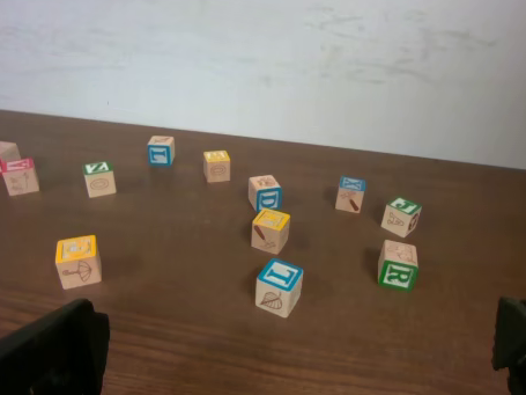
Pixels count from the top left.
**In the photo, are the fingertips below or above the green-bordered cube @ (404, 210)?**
below

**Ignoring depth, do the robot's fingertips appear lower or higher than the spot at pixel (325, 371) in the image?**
higher

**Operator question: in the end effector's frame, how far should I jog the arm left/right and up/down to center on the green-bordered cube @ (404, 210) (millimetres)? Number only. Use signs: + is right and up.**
(135, -129)

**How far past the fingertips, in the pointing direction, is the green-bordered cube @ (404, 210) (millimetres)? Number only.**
300

